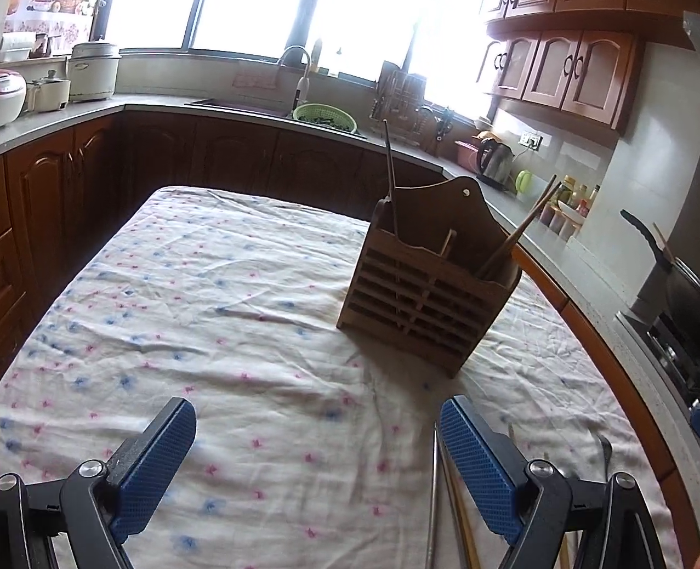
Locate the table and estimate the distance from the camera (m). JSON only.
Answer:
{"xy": [222, 287], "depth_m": 0.348}

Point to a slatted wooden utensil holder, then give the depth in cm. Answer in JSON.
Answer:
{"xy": [427, 290], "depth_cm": 31.2}

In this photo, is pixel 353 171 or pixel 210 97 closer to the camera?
pixel 353 171

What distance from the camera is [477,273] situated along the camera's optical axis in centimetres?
32.9

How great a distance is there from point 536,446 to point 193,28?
2.374 metres

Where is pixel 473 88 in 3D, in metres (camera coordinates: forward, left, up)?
(1.697, -0.765, 1.178)

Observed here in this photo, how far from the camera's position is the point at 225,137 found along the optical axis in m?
1.235

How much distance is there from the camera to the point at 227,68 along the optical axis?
1504mm

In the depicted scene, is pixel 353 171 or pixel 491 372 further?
pixel 353 171

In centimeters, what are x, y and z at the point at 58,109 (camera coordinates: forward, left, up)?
(81.3, 110.1, 72.2)

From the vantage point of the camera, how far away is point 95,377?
0.665ft

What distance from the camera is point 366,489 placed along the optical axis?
0.692 feet

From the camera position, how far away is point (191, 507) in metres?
0.158

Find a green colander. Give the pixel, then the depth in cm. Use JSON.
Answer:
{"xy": [326, 114], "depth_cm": 153.0}

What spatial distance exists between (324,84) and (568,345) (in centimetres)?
170.9

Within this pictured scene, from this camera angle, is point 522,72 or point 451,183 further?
point 522,72

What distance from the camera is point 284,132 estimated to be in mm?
1258

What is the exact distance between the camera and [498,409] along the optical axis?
0.324 metres

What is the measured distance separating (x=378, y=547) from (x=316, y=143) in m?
1.362

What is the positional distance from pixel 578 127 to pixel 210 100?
1761 millimetres
